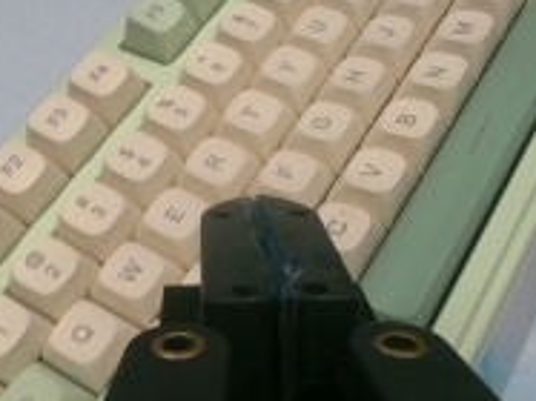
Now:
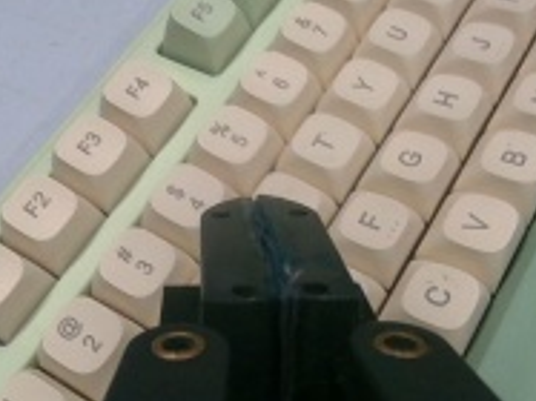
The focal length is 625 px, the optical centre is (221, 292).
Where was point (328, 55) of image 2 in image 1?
[259, 44]
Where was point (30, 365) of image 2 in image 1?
[3, 292]
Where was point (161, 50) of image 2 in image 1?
[123, 45]
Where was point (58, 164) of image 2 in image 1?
[31, 135]
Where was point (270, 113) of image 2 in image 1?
[208, 90]
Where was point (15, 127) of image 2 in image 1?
[4, 120]
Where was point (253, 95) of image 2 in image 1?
[194, 77]
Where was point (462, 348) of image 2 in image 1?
[360, 269]
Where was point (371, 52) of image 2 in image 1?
[295, 41]
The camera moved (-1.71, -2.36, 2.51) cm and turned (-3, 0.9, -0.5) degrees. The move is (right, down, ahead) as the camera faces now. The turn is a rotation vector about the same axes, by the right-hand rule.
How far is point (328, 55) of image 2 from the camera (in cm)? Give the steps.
In image 1: (259, 44)
Lens distortion: small
Without the rotation = (259, 44) rotated by (3, -0.9, 0.5) degrees = (252, 6)
Shift in x = 252 - 328 = -76 px
Pixels from centre = 252 - 221 = 31 px
Depth = (focal length * move right - pixels from centre * move ahead) / shift = (625 * (-1.71) - 31 * 2.51) / (-76) = (-1068.75 - 77.81) / (-76) = -1146.56 / (-76) = 15.1 cm
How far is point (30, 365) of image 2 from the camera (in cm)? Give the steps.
In image 1: (3, 292)
Lens distortion: small
Without the rotation = (3, 292) rotated by (3, -0.9, 0.5) degrees = (-8, 257)
Shift in y = 257 - 365 = -108 px
Pixels from centre = 257 - 292 = -35 px
Depth = (focal length * move down - pixels from centre * move ahead) / shift = (625 * (-2.36) - (-35) * 2.51) / (-108) = (-1475 - (-87.85)) / (-108) = -1387.15 / (-108) = 12.8 cm
